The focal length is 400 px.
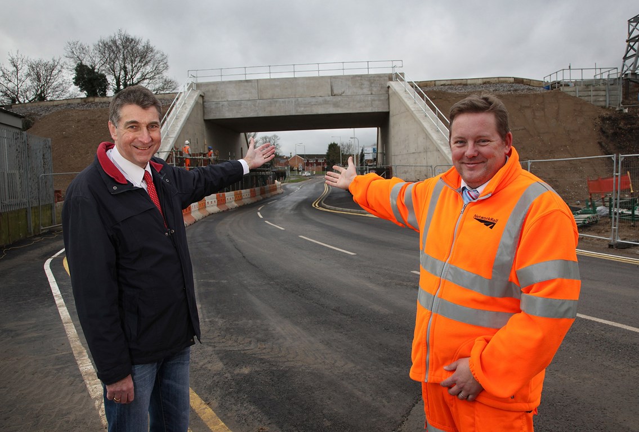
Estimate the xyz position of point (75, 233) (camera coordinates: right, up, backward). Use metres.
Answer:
(-1.22, -0.09, -2.02)

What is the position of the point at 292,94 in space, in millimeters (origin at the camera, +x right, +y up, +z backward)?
(-1885, 8461, -28094)

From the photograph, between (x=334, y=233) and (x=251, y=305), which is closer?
(x=251, y=305)

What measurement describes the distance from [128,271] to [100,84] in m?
54.3

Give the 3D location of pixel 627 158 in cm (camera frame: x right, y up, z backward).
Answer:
(1493, 280, -1953)

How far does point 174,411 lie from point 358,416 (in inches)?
61.8

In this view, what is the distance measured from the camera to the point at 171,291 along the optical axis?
89.3 inches

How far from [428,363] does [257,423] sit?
1861 mm

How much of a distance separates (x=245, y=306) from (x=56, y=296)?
357 cm

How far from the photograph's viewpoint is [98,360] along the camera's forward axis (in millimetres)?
2021

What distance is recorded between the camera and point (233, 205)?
25.7m

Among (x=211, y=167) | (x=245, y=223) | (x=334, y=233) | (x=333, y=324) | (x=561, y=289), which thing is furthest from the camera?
(x=245, y=223)

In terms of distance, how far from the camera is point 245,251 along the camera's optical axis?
1075cm

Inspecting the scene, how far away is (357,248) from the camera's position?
10.9m

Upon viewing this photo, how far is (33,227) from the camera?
48.0ft

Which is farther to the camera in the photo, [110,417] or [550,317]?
[110,417]

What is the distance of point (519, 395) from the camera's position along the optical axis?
71.9 inches

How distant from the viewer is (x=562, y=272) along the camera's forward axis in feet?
5.46

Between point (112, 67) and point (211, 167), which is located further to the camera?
point (112, 67)

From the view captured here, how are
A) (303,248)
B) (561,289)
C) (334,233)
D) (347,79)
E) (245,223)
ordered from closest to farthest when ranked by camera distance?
(561,289)
(303,248)
(334,233)
(245,223)
(347,79)

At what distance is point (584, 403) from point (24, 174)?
16935mm

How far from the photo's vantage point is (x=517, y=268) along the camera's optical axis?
1791mm

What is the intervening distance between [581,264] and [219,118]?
25.3 meters
